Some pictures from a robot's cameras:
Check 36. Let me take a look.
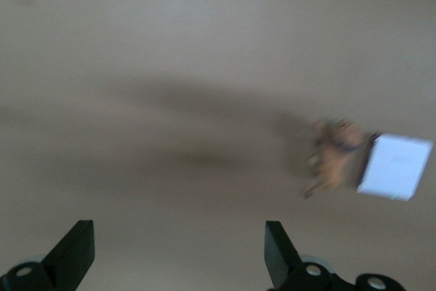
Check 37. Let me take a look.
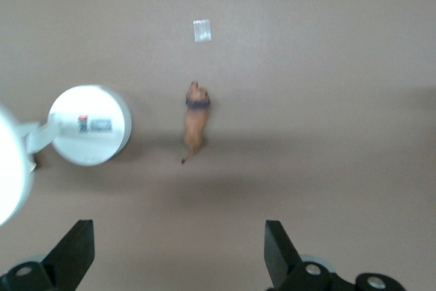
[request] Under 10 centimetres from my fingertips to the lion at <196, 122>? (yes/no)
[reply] no
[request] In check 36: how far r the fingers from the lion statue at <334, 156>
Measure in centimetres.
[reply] 29.2 centimetres from the fingertips.
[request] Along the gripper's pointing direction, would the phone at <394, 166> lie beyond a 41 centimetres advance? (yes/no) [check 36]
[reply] no
